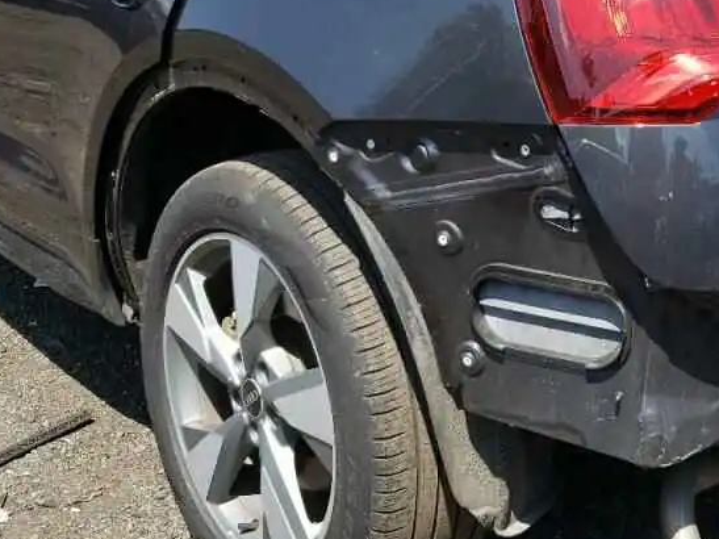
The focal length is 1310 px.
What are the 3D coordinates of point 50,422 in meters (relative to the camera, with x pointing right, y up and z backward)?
(-0.74, -0.37, -3.34)

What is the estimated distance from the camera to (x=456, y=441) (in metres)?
2.08

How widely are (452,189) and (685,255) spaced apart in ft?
1.23

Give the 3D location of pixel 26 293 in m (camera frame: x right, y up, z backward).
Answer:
(-0.99, -0.06, -4.08)

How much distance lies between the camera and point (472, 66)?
5.94ft

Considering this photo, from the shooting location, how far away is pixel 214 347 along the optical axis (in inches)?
99.6

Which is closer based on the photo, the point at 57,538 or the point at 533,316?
the point at 533,316

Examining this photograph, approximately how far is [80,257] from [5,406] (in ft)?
2.20

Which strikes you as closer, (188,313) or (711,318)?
(711,318)

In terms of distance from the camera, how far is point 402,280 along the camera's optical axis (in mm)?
2037

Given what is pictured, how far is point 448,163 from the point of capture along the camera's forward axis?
1.88 meters

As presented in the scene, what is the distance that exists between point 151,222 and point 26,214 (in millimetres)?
493

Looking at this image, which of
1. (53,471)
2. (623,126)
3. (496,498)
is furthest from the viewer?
(53,471)

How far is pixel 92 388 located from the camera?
137 inches

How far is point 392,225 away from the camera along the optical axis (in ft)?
6.55

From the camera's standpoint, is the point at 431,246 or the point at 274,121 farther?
the point at 274,121

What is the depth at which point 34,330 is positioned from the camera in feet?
12.6

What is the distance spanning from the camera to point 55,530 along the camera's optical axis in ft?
9.51

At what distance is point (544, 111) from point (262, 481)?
1032 millimetres

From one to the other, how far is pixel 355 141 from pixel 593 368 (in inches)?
20.2

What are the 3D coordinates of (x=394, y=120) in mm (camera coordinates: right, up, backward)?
(53, 221, -1930)

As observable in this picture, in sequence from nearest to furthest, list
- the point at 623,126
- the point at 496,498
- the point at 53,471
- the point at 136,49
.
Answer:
the point at 623,126, the point at 496,498, the point at 136,49, the point at 53,471

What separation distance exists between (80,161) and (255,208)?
26.4 inches
